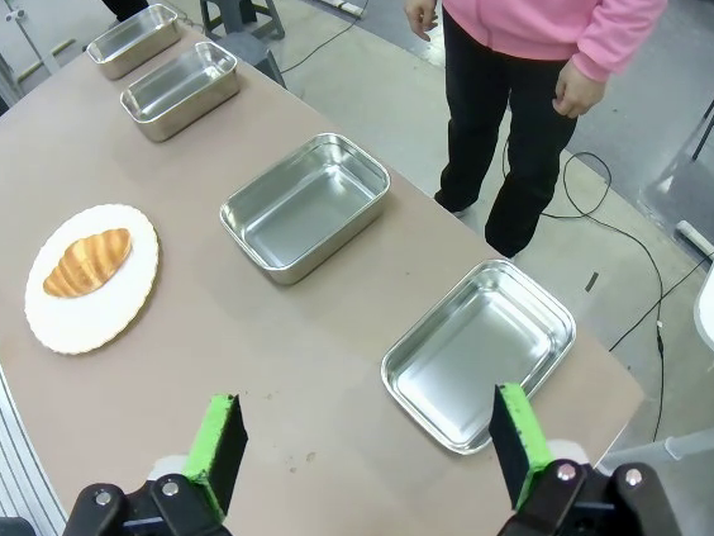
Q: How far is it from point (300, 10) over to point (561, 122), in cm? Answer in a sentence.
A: A straight line from point (300, 10) to point (561, 122) would be 203 cm long.
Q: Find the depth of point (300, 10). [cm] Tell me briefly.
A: In camera coordinates, point (300, 10) has a depth of 236 cm.
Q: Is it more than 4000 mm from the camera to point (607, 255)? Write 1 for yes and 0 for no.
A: 0
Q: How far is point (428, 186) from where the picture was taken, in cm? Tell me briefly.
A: The camera is separated from point (428, 186) by 173 cm.
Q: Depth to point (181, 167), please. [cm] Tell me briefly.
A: Point (181, 167) is at a depth of 62 cm.
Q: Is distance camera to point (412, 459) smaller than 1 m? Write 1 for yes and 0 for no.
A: 1
